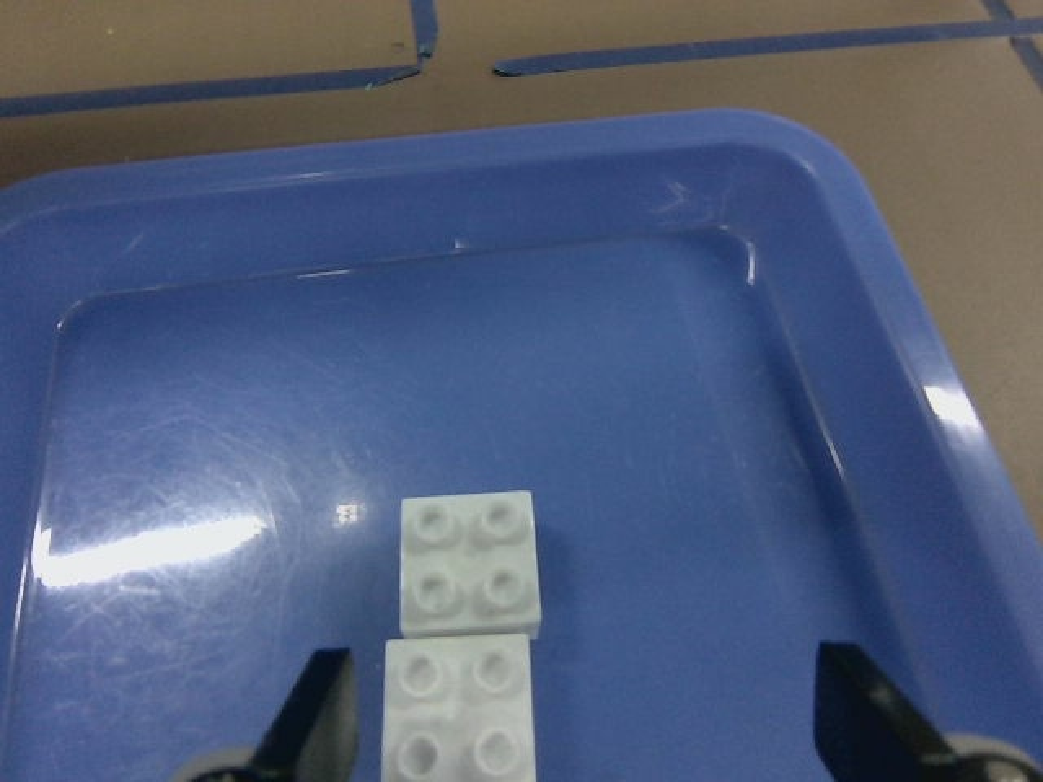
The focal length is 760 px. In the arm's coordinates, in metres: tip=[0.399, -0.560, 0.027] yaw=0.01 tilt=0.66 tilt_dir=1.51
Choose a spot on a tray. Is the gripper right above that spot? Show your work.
Tray: pixel (649, 321)
Spot straight below the gripper: (568, 688)
Offset right in the picture: about 0.030 m
Offset up in the picture: about 0.107 m
Picture right, in the arm's axes = (cos(yaw), sin(yaw)) = (cos(0.01), sin(0.01)) = (1.000, 0.010)
Picture up, in the arm's axes = (-sin(yaw), cos(yaw)) = (-0.010, 1.000)
Move = offset right * picture right + offset up * picture up = 0.030 * (1.000, 0.010) + 0.107 * (-0.010, 1.000) = (0.029, 0.107) m
New position = tip + move = (0.399, -0.560) + (0.029, 0.107) = (0.428, -0.453) m
Length of the move = sqrt(0.029^2 + 0.107^2) = 0.111 m
Lined up (within 0.02 m)? 0.111 >= 0.02, so no
